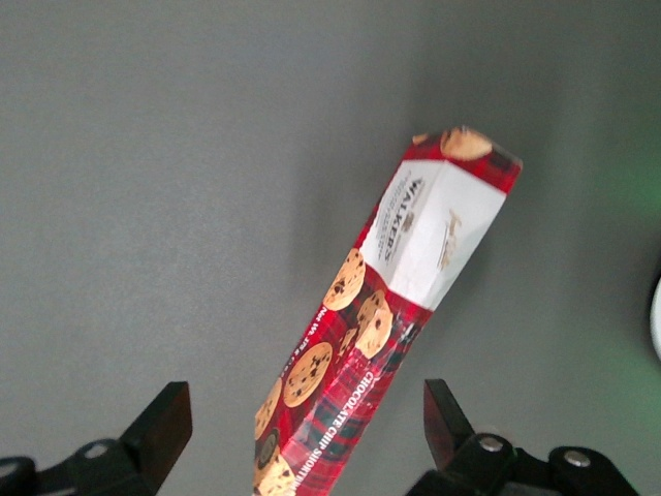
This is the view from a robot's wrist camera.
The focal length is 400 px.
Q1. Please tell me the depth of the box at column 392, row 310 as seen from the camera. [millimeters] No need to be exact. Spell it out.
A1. Two hundred eleven millimetres

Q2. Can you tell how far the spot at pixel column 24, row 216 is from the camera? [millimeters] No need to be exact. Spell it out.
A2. Two hundred seventy-two millimetres

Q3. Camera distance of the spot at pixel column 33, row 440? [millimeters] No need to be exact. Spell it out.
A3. Two hundred ninety-nine millimetres

